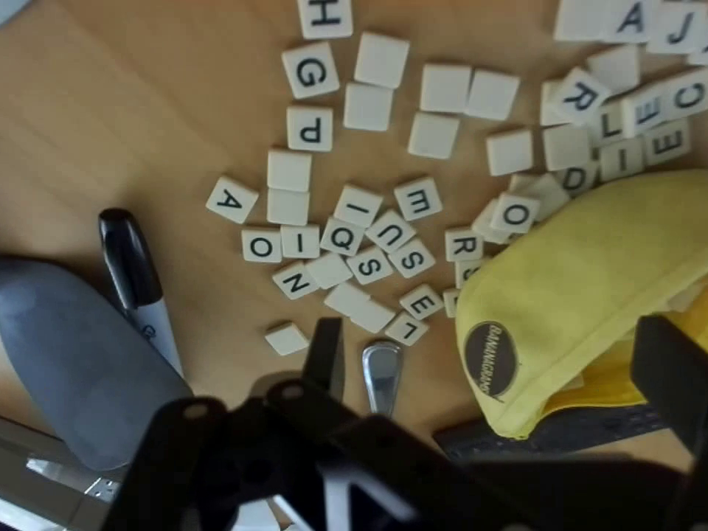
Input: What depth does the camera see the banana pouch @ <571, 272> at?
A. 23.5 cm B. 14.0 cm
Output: A
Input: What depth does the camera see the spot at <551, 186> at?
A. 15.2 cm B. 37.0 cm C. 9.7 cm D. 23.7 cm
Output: D
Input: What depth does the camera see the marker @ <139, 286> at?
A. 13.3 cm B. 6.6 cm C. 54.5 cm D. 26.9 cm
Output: D
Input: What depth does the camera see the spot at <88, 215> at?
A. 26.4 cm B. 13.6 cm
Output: A
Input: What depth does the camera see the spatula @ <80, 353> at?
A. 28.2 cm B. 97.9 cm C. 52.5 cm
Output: A
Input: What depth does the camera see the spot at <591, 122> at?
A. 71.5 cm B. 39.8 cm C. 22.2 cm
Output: C
